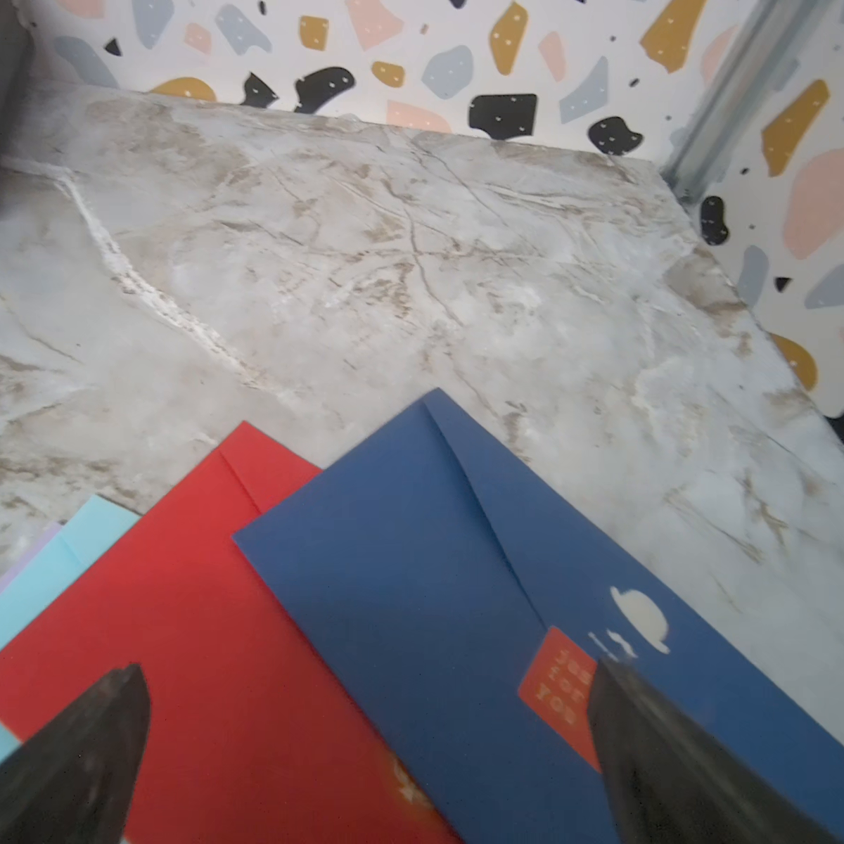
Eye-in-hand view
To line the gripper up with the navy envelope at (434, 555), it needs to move 2.2 centimetres to the right.
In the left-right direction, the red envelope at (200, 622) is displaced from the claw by 5.4 centimetres to the left.
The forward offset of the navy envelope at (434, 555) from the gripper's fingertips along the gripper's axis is 7.0 centimetres.
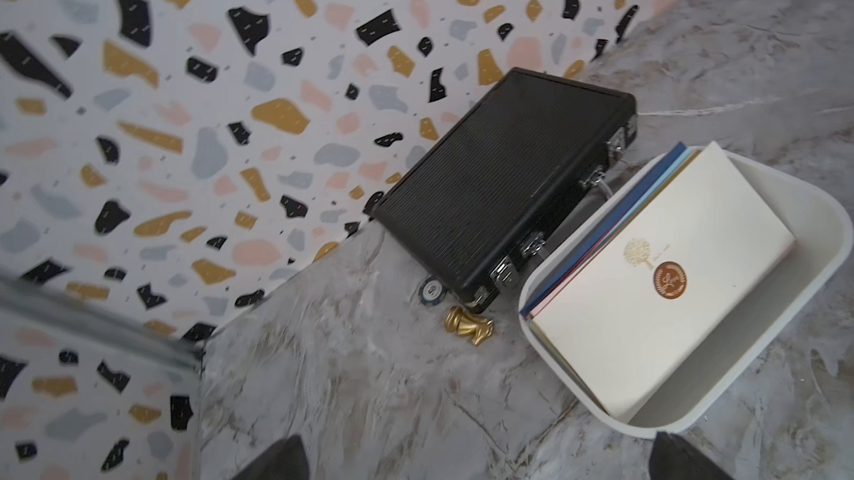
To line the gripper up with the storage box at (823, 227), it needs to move 26.4 centimetres to the right.
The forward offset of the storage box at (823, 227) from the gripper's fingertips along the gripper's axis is 19.1 centimetres.
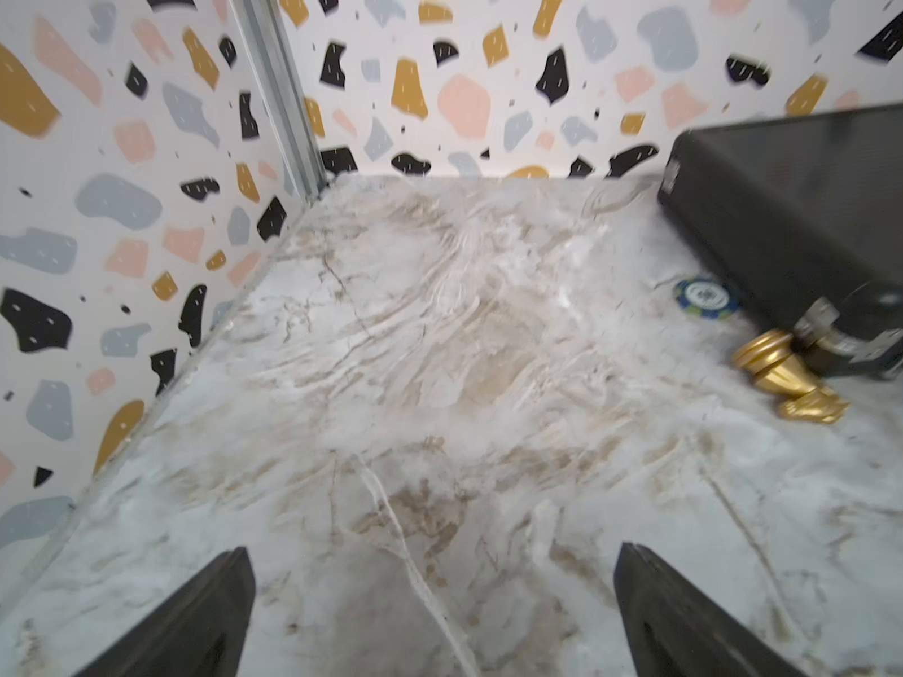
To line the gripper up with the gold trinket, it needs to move 18.8 centimetres to the right.
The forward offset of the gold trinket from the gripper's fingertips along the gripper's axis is 11.6 centimetres.
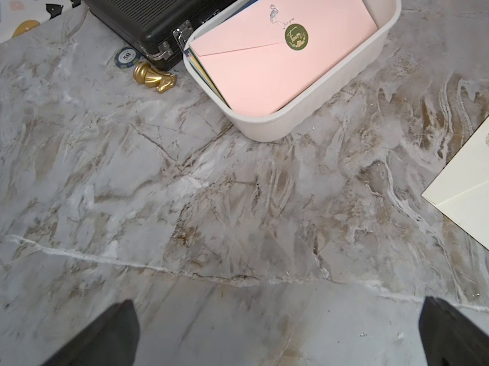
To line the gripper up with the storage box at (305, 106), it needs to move 2.8 centimetres to the right.
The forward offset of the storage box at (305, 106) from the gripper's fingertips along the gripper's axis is 24.1 centimetres.
